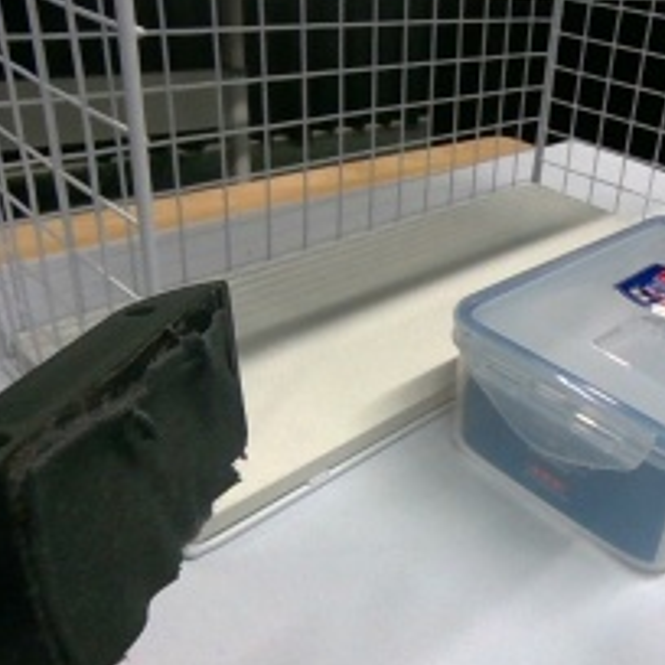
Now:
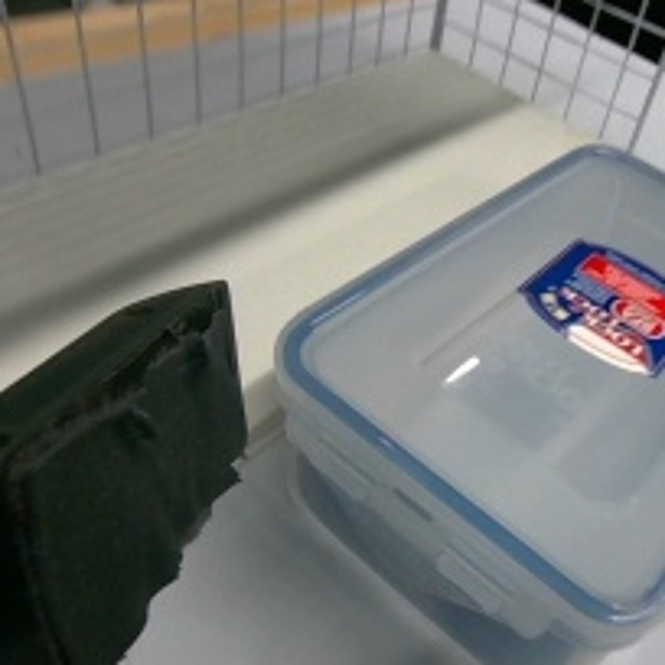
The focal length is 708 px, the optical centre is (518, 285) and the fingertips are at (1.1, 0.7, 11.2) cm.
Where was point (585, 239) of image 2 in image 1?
[659, 262]
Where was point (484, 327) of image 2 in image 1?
[590, 305]
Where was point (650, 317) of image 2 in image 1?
out of view
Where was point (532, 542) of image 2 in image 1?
[635, 407]
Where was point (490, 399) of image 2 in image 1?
[599, 338]
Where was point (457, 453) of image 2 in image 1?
[579, 362]
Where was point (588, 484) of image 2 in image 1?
out of view
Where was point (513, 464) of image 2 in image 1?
[618, 370]
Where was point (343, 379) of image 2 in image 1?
[502, 326]
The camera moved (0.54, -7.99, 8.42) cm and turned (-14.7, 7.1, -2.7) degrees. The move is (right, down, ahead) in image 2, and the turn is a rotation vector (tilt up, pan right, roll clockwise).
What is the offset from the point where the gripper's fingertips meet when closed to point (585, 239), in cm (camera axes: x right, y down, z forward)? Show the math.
In image 1: (659, 262)
Lens distortion: small
With the camera's turn undone = (659, 262) rotated by (14.7, -7.1, 2.7) degrees = (578, 81)
Shift in y = 81 − 239 = -158 px
Pixels from centre = 81 − 285 = -204 px
Depth = (focal length × move down − pixels from centre × move ahead) ÷ shift = (708 × (-7.99) − (-204) × 8.42) ÷ (-158) = (-5656.92 − (-1717.68)) ÷ (-158) = -3939.24 ÷ (-158) = 24.9 cm
Right of the camera = (x − centre x) × depth ÷ focal length = (585 − 518) × 24.9 ÷ 708 = 2.4 cm
Down from the camera = (y − centre y) × depth ÷ focal length = (239 − 285) × 24.9 ÷ 708 = -1.6 cm
Offset = (right, down, depth) − fingertips = (2.4, -1.6, 24.9) − (1.1, 0.7, 11.2) = (1.3, -2.3, 13.7) cm
Between the fingers? no
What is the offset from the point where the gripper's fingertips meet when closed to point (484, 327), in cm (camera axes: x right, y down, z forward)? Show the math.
In image 1: (590, 305)
Lens distortion: small
With the camera's turn undone = (590, 305) rotated by (14.7, -7.1, 2.7) degrees = (506, 122)
Shift in y = 122 − 327 = -205 px
Pixels from centre = 122 − 285 = -163 px
Depth = (focal length × move down − pixels from centre × move ahead) ÷ shift = (708 × (-7.99) − (-163) × 8.42) ÷ (-205) = (-5656.92 − (-1372.46)) ÷ (-205) = -4284.46 ÷ (-205) = 20.9 cm
Right of the camera = (x − centre x) × depth ÷ focal length = (484 − 518) × 20.9 ÷ 708 = -1.0 cm
Down from the camera = (y − centre y) × depth ÷ focal length = (327 − 285) × 20.9 ÷ 708 = 1.2 cm
Offset = (right, down, depth) − fingertips = (-1.0, 1.2, 20.9) − (1.1, 0.7, 11.2) = (-2.1, 0.5, 9.7) cm
Between the fingers? no
